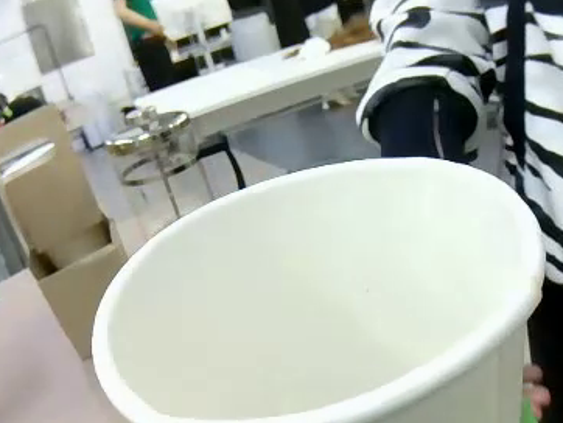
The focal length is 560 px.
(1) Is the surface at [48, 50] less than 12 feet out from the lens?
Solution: No
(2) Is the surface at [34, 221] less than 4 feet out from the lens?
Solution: Yes
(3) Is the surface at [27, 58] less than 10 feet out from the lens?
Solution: No
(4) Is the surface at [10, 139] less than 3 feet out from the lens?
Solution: Yes
